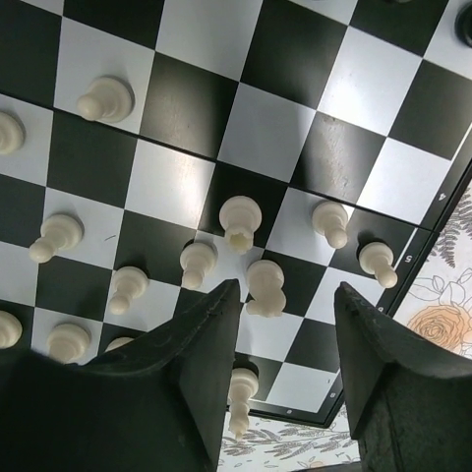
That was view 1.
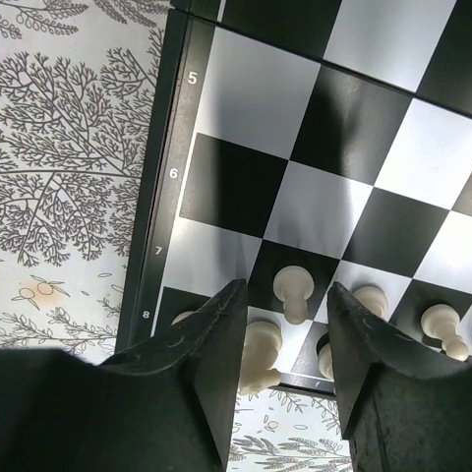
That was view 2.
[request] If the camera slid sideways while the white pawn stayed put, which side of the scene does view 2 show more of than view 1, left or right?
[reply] left
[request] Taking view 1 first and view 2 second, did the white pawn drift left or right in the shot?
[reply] right
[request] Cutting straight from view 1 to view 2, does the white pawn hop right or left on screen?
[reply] right
